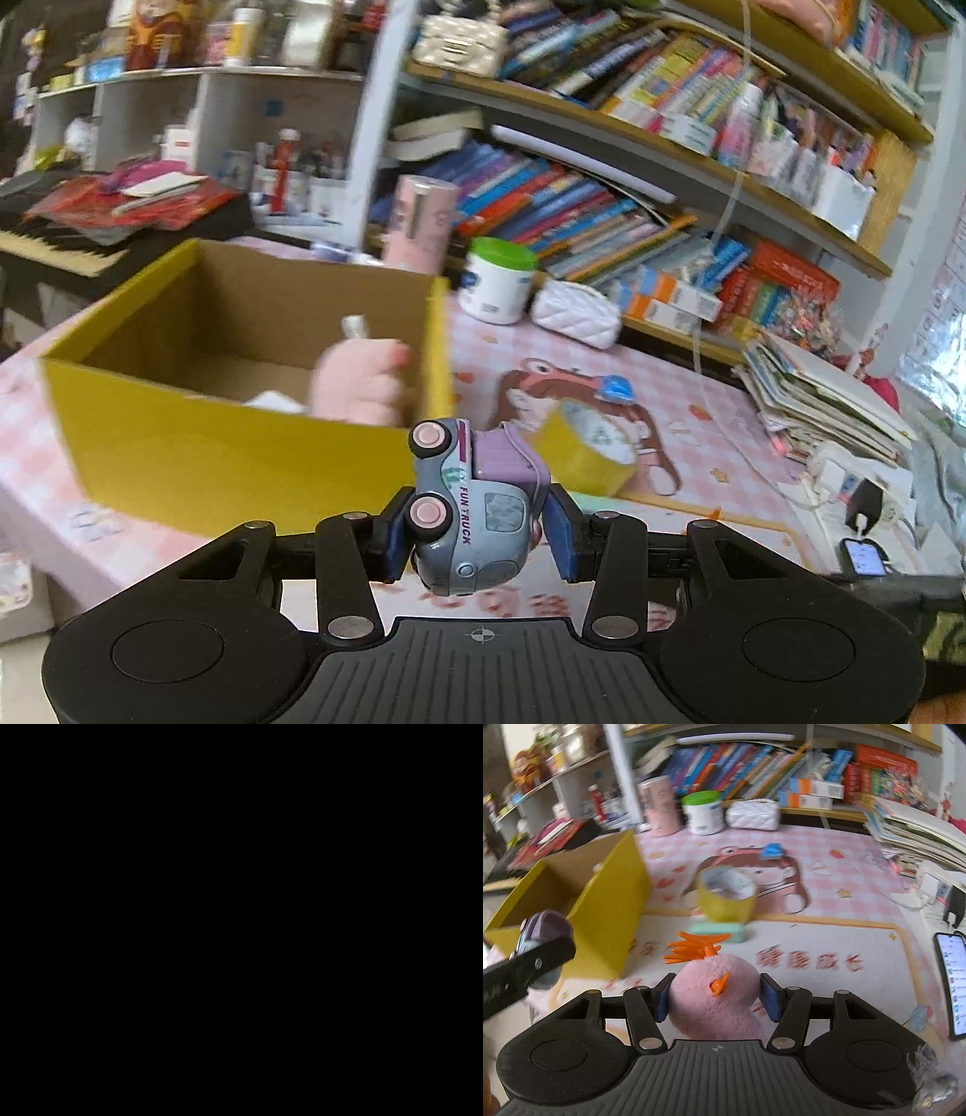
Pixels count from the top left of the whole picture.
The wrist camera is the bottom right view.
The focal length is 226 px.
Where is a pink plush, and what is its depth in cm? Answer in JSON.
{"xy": [716, 1002], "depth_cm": 10.3}
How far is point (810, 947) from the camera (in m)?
0.273
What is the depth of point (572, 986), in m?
0.274
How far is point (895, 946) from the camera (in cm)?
24.6
